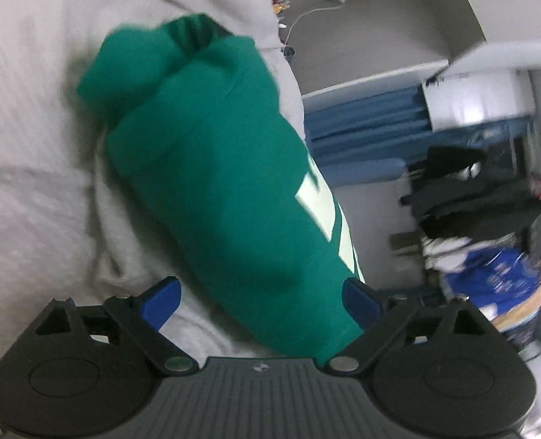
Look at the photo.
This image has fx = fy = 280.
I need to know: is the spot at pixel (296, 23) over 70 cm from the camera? Yes.
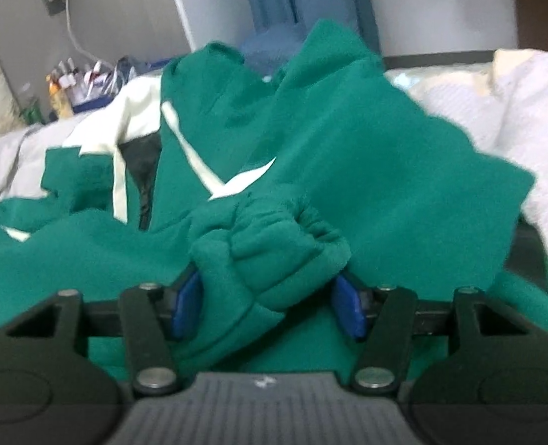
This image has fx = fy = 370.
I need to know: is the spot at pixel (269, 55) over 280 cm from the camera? No.
